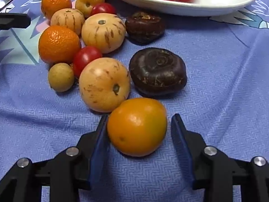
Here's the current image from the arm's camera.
Q1. Determine whether the small orange-yellow fruit seen at [137, 127] is narrower than 27 mm. Answer yes or no.
A1. no

Q2. Checking: how far is the white plate seen at [232, 5] from my camera right now?
A2. 158 mm.

Q3. What's the camera depth reading for the small orange-yellow fruit seen at [137, 127]?
A3. About 95 mm from the camera.

Q4. I'm wondering how far the white plate seen at [232, 5] is from the small orange-yellow fruit seen at [137, 127].
A4. approx 161 mm

